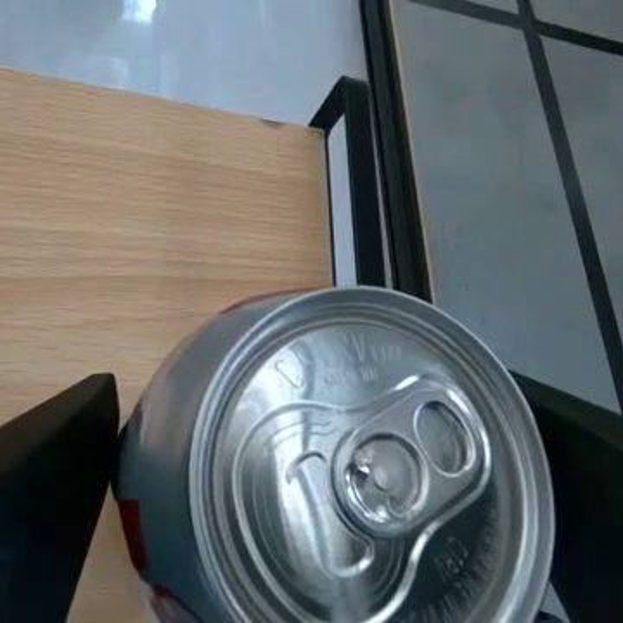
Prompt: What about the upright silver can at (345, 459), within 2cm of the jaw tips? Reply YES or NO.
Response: NO.

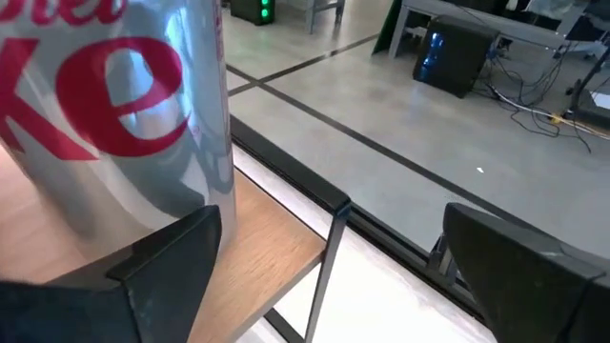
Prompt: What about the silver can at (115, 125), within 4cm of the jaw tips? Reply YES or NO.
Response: NO.

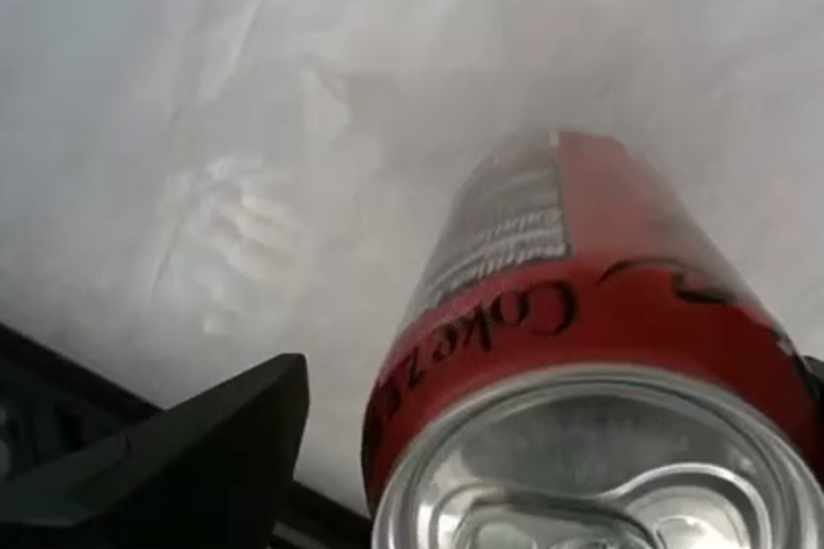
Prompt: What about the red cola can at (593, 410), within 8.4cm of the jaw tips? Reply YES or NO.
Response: YES.

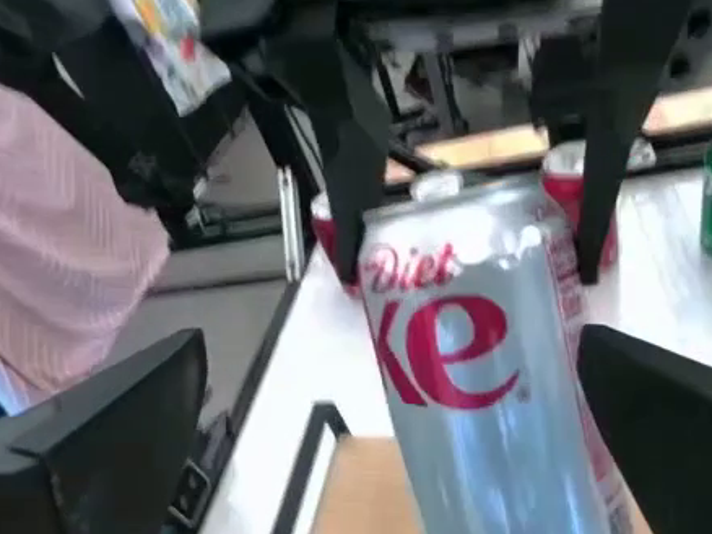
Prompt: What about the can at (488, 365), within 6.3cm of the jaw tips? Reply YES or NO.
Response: YES.

